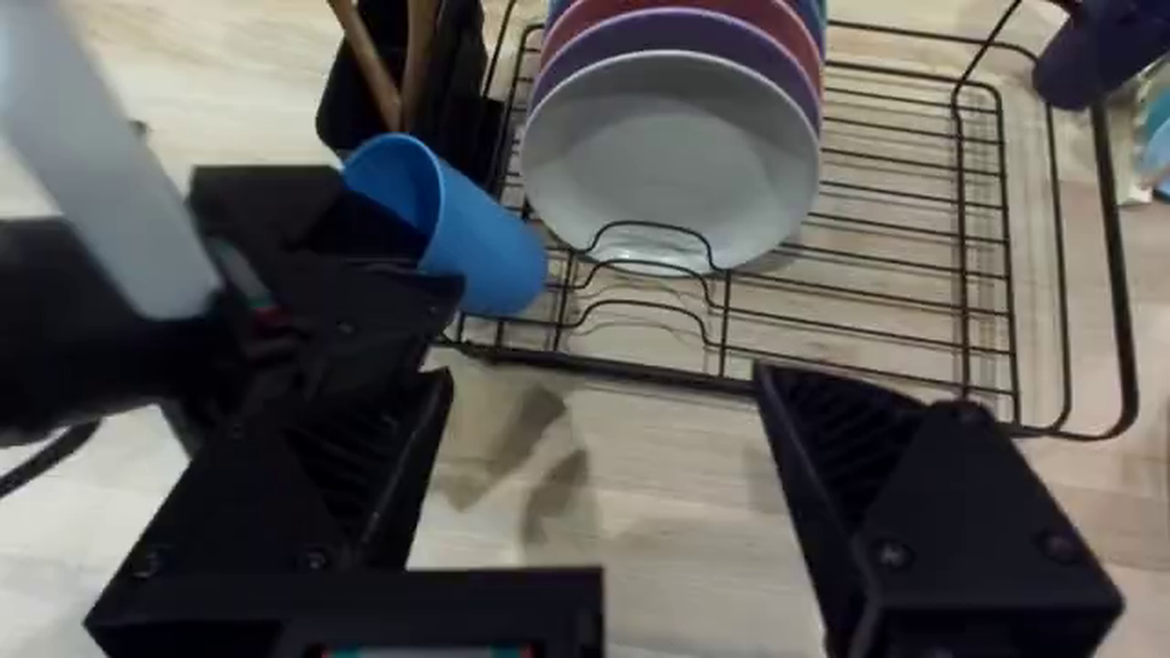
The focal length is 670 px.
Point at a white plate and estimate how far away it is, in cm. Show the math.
Location: (677, 154)
Edges: (521, 163), (819, 163)
Apparent size = 819 - 521 = 298 px
True size ≈ 17.0 cm
Distance = focal length × true size / apparent size = 670 × 17.0 / 298 = 38.2 cm
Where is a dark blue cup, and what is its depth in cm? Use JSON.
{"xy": [1097, 46], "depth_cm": 45.6}
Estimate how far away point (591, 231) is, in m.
0.445
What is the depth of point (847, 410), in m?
0.154
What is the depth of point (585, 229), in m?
0.443
